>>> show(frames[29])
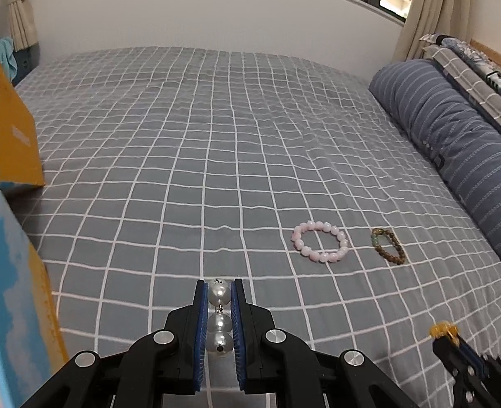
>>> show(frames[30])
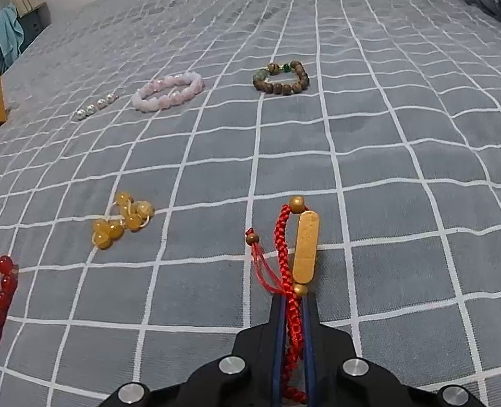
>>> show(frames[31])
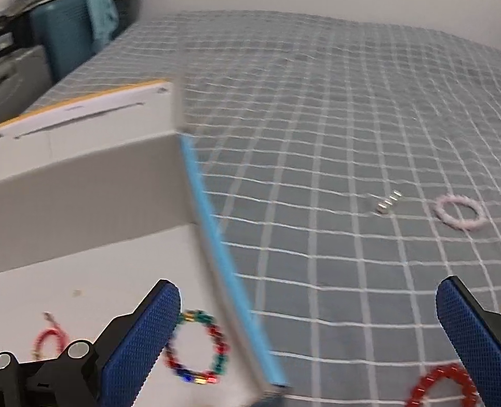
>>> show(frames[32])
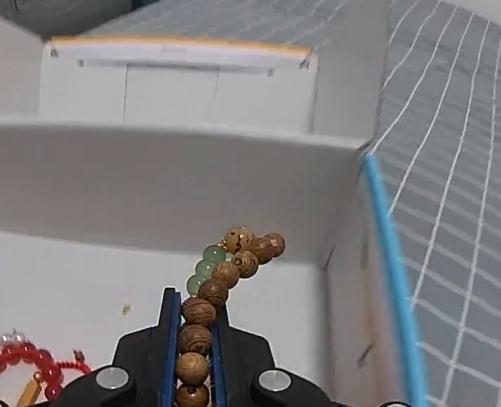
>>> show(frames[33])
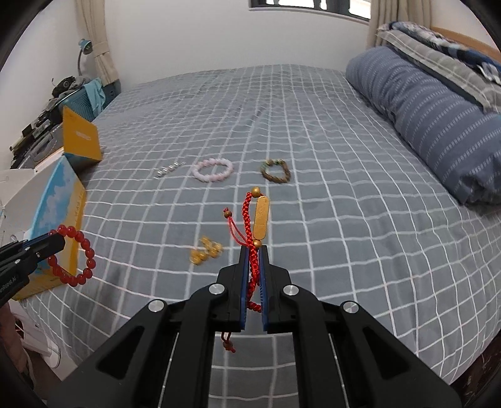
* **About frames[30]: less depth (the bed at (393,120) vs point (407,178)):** point (407,178)
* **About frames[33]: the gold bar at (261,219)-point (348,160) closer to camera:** the gold bar at (261,219)
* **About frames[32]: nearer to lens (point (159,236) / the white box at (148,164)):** the white box at (148,164)
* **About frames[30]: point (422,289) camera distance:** 12 cm
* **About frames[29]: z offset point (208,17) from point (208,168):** 42 cm
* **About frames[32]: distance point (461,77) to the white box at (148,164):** 70 cm
